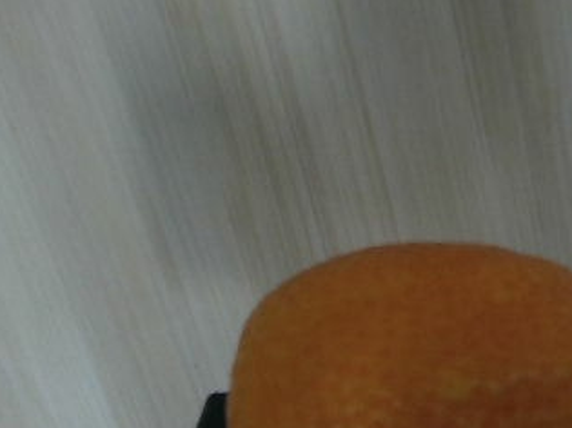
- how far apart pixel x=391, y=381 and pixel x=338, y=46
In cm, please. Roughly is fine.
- Taking depth into account, pixel x=391, y=381 and pixel x=338, y=46 are 9 centimeters apart.
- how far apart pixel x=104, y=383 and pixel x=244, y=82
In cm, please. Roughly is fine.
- Taking depth into account, pixel x=104, y=383 and pixel x=244, y=82 are 8 centimeters apart.
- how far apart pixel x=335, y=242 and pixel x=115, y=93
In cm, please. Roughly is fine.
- Taking depth into account, pixel x=335, y=242 and pixel x=115, y=93 are 6 centimeters apart.
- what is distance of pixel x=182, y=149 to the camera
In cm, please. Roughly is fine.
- The camera sees pixel x=182, y=149 at a depth of 19 centimeters.
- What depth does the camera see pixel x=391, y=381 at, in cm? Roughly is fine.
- Pixel x=391, y=381 has a depth from the camera of 12 centimeters.
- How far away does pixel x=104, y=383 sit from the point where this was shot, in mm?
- The z-distance from the camera to pixel x=104, y=383 is 215 millimeters.
